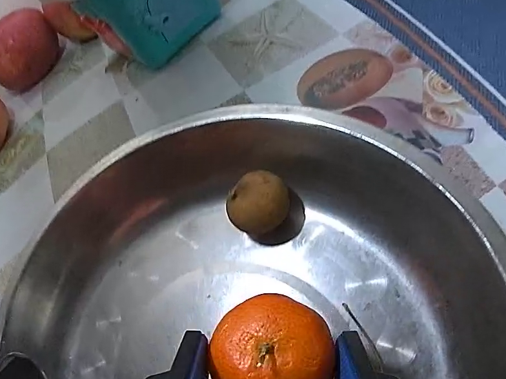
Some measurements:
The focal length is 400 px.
If the photo is revealed on screen with an upward wipe, which of the brown fruit @ (260, 200) or the tangerine @ (270, 349) shows up first?
=> The tangerine
If something moved straight from the lens to each object at the same pace, which trip, to the tangerine @ (270, 349) or the brown fruit @ (260, 200), would be slower?
=> The brown fruit
If a cord tied at the lens exactly reached the tangerine @ (270, 349), would it be too short for the brown fruit @ (260, 200)?
=> Yes
Tearing strips off a print of this image starting at its top, which of the tangerine @ (270, 349) or the brown fruit @ (260, 200) is torn away first?
=> The brown fruit
